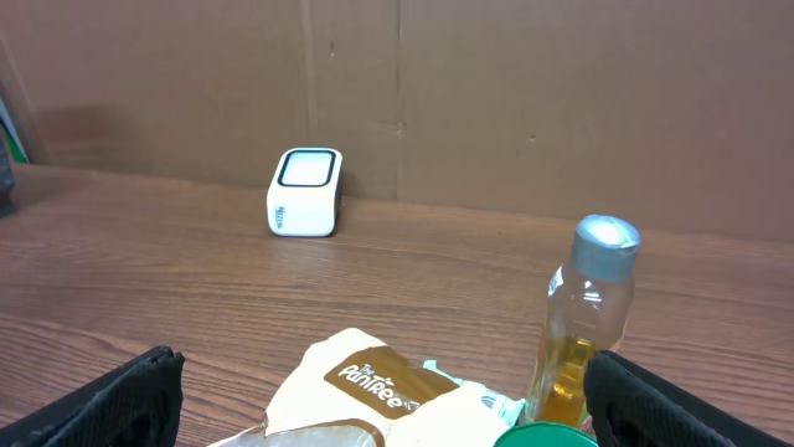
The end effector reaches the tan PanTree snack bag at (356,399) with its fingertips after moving 2cm left, 13cm down and 10cm forward.
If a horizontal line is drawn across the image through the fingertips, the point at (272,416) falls below it.
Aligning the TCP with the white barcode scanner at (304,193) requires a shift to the left.
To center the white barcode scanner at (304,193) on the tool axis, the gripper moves 12cm left and 11cm down.
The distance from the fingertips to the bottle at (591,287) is 15cm.
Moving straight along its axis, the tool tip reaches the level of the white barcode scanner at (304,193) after 42cm.
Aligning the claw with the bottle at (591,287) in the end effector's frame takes 10cm right and 5cm down.
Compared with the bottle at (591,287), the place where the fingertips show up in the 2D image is lower.
